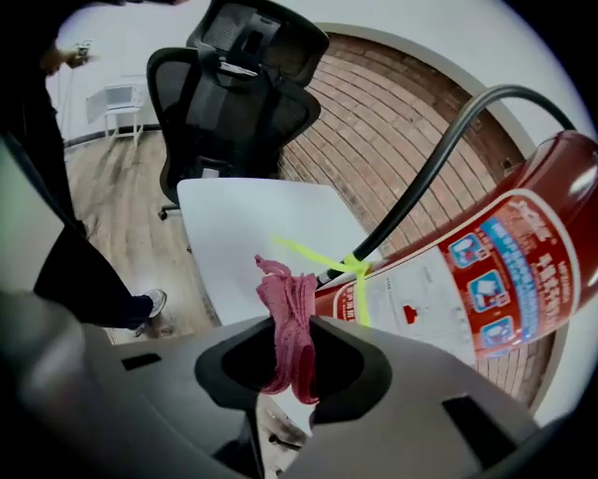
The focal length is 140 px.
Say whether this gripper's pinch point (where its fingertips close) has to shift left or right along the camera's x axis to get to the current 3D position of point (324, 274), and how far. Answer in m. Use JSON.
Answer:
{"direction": "right", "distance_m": 0.044}

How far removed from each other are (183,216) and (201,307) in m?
0.750

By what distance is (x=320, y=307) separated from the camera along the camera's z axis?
0.534ft

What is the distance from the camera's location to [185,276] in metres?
0.744

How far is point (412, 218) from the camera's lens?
439mm

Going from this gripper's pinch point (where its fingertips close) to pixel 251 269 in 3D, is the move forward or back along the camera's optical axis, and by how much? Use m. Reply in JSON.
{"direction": "forward", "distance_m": 0.132}

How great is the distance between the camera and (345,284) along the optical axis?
151mm

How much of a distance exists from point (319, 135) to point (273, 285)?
78.9 centimetres

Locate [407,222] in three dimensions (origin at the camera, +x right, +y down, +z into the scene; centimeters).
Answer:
(43.2, -10.0, 45.5)

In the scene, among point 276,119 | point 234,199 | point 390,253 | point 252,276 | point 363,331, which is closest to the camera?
point 363,331

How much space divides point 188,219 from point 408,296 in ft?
1.018

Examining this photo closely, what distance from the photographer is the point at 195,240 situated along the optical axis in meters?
0.206

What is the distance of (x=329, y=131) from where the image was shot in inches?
21.97

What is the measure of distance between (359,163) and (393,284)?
610mm

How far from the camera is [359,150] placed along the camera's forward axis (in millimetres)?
502

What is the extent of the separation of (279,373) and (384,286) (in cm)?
10.6

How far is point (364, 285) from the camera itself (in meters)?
0.122

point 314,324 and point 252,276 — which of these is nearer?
point 314,324

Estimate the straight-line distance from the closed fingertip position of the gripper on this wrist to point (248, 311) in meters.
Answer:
0.125

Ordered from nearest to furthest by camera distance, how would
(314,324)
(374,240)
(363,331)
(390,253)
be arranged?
(363,331)
(314,324)
(374,240)
(390,253)

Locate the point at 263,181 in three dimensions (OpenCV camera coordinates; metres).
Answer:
(-0.088, -0.189, 0.371)

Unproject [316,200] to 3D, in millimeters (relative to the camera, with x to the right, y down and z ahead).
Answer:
(73, -167, 478)

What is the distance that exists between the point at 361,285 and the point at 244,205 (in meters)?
0.276

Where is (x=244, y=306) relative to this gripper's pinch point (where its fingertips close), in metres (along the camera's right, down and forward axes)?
(-0.072, 0.037, 0.097)

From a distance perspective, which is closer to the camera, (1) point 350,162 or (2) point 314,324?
(2) point 314,324

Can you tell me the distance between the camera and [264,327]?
0.087 metres

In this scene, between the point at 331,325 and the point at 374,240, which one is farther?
the point at 374,240
